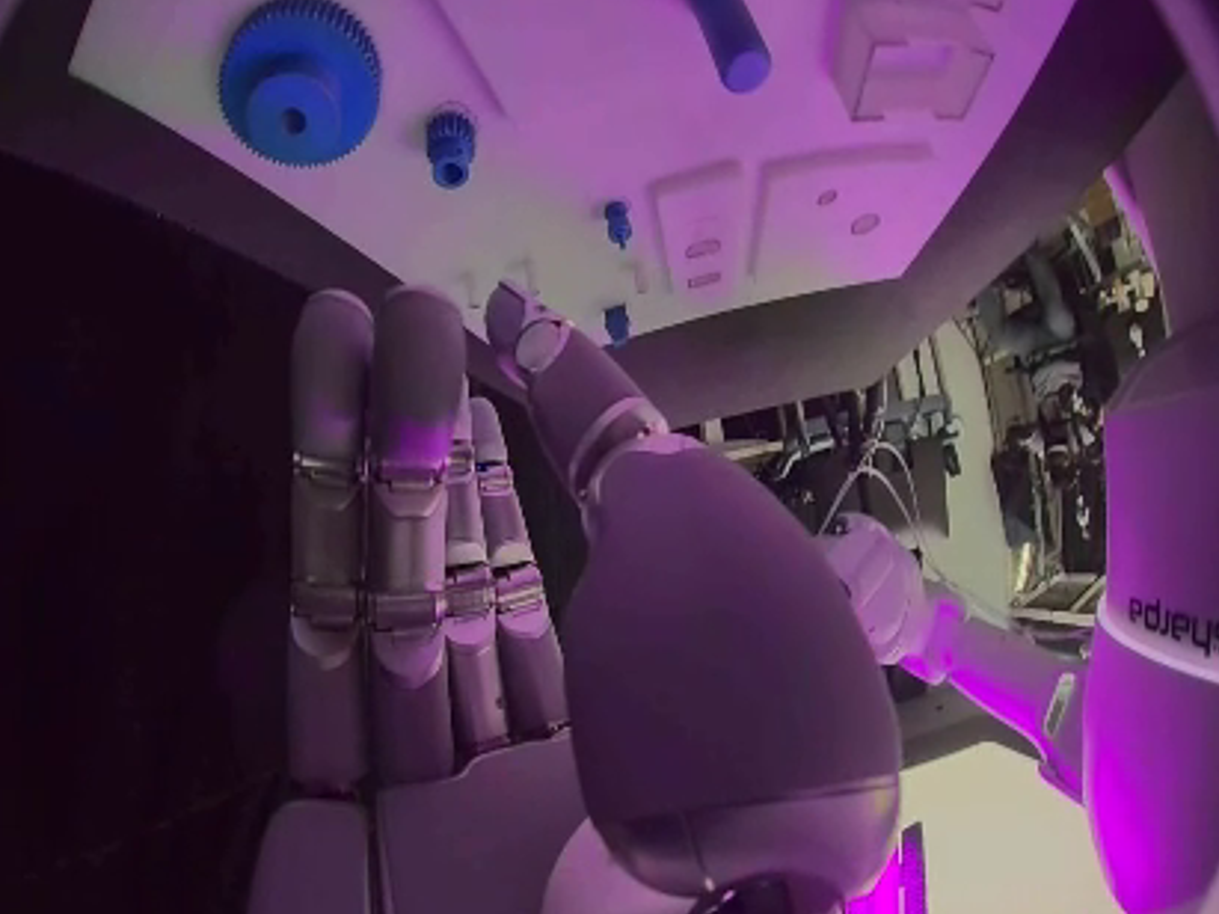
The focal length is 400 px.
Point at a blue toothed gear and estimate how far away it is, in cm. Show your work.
Position in the image: (449, 135)
Edge pixels: (450, 111), (450, 188)
Size in the image = 188 - 111 = 77 px
Physical size ~ 2.7 cm
Depth = focal length * physical size / size in the image = 400 * 2.7 / 77 = 14.0 cm
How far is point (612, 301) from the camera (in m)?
0.300
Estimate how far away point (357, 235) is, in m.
0.179
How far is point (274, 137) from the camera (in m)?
0.094
